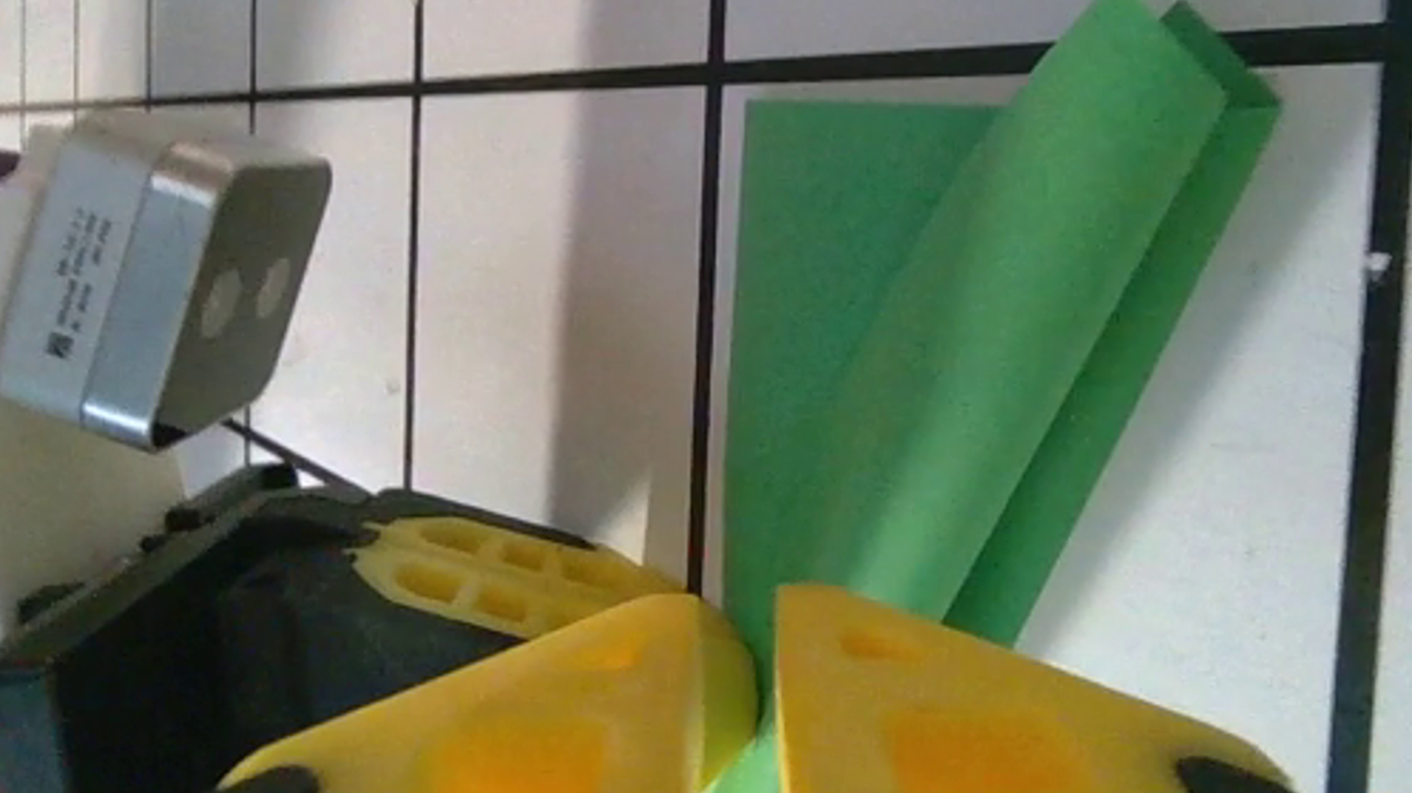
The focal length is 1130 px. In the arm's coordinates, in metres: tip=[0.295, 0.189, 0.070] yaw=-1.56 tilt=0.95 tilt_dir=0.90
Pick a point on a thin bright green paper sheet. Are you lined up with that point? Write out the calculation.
Thin bright green paper sheet: at (967, 279)
Going straight down, the gripper lands at: (1105, 539)
Offset right in the picture ~ -0.008 m
Offset up in the picture ~ 0.031 m
Picture right, in the arm's axes = (cos(yaw), sin(yaw)) = (cos(-1.56), sin(-1.56)) = (0.011, -1.000)
Picture up, in the arm's axes = (-sin(yaw), cos(yaw)) = (1.000, 0.011)
Move = offset right * picture right + offset up * picture up = -0.008 * (0.011, -1.000) + 0.031 * (1.000, 0.011) = (0.031, 0.008) m
Target = tip + move = (0.295, 0.189) + (0.031, 0.008) = (0.326, 0.197) m
Distance to move = sqrt(0.031**2 + 0.008**2) = 0.032 m
Lined up (within 0.02 m)? 0.032 >= 0.02, so no
